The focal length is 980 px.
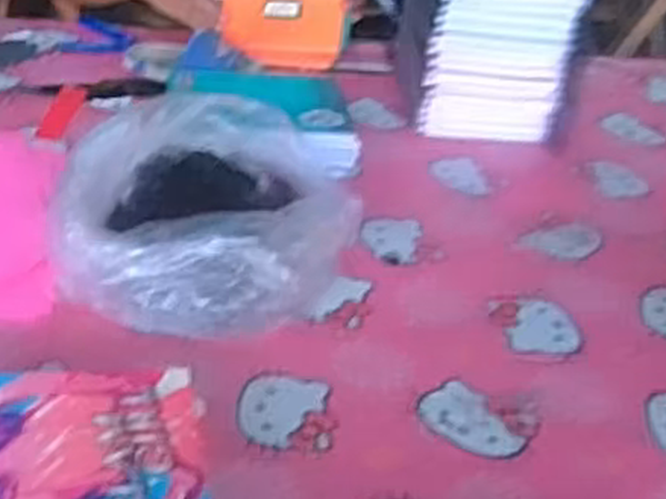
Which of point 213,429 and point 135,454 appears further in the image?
point 213,429

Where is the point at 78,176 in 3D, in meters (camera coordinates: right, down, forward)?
(-0.216, -0.061, 0.815)

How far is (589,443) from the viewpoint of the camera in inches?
30.61

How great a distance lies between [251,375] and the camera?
0.785 m

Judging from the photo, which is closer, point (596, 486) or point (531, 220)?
point (596, 486)

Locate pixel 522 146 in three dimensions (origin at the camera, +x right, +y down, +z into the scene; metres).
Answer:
(0.224, -0.124, 1.200)

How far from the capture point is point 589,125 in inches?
50.23

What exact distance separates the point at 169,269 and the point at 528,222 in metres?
0.436

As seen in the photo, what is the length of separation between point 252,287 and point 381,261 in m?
0.194

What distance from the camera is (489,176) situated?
1.120 metres

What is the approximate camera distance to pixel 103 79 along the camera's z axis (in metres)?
1.192

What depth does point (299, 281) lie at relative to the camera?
820mm

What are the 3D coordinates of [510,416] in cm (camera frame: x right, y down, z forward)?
(13.5, 12.8, 79.0)

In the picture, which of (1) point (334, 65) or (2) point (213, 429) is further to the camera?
(1) point (334, 65)

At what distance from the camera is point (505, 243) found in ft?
3.314

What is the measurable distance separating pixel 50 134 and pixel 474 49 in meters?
0.486

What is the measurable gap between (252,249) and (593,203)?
18.93 inches

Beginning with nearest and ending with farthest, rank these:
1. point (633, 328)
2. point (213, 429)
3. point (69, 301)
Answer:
point (213, 429) → point (69, 301) → point (633, 328)

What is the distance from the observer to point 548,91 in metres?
1.176

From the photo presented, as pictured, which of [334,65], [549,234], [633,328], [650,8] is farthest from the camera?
[650,8]

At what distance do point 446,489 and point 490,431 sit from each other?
7.1 centimetres

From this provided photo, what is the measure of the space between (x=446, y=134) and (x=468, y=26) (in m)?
0.130

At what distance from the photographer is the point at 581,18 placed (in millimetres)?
1122
